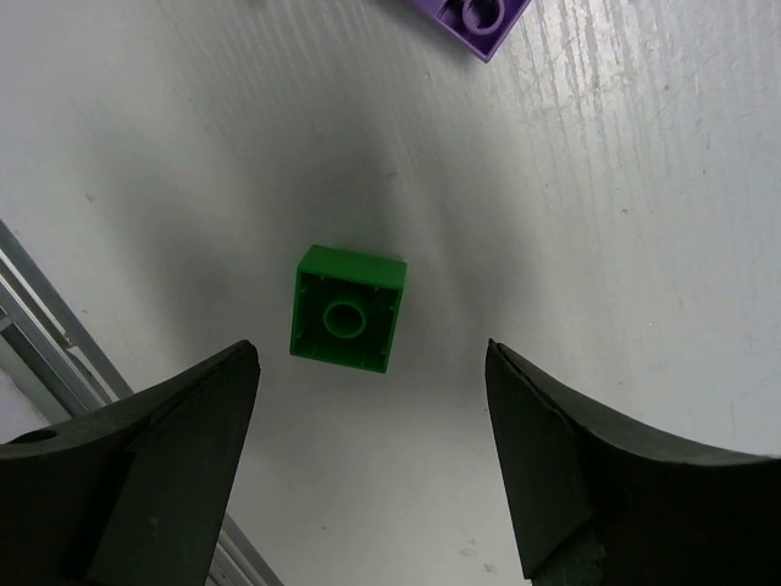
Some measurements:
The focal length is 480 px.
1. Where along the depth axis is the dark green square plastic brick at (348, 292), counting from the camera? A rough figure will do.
15 cm
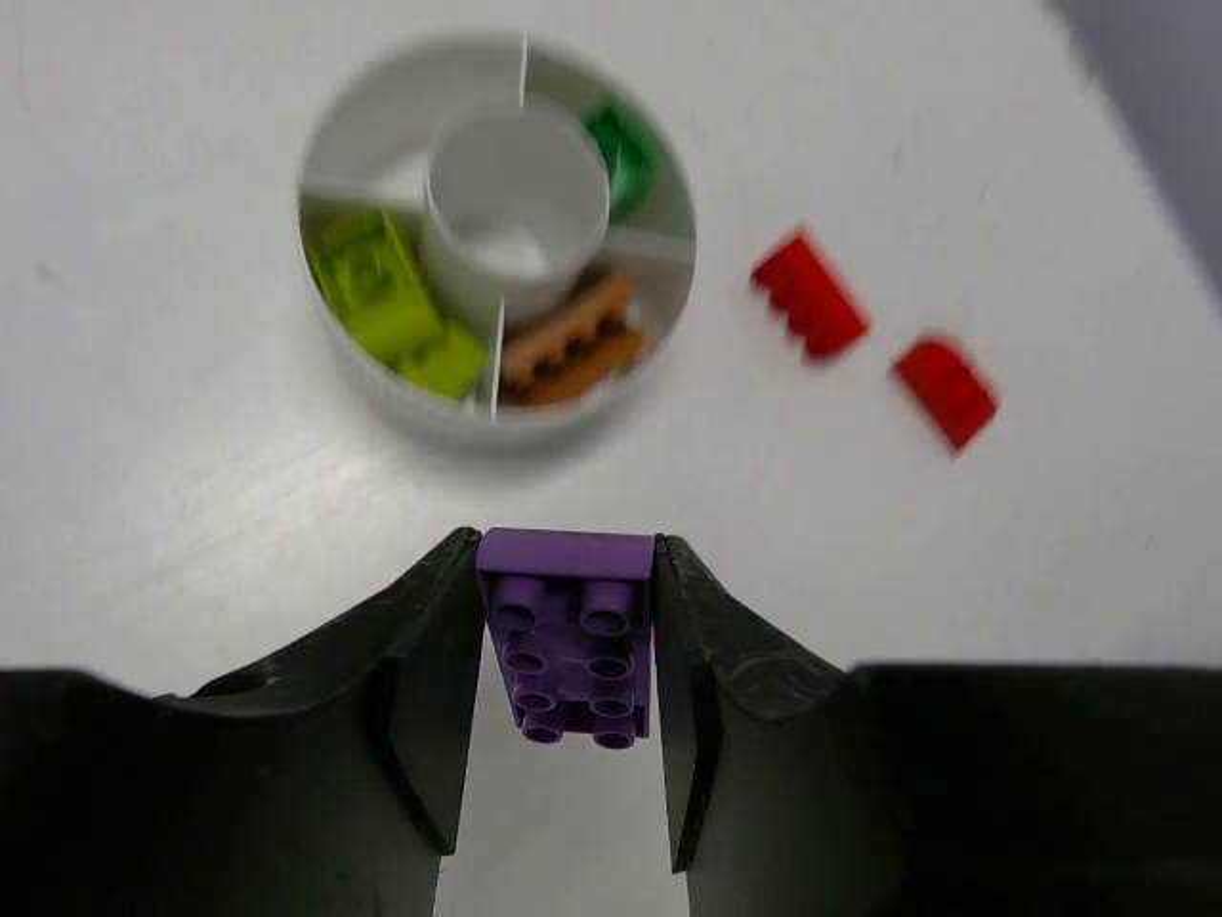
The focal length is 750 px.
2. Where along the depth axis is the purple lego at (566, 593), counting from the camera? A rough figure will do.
14 cm
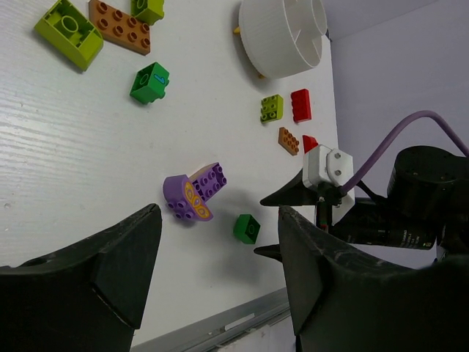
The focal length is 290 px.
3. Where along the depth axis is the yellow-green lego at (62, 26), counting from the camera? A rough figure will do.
23 cm
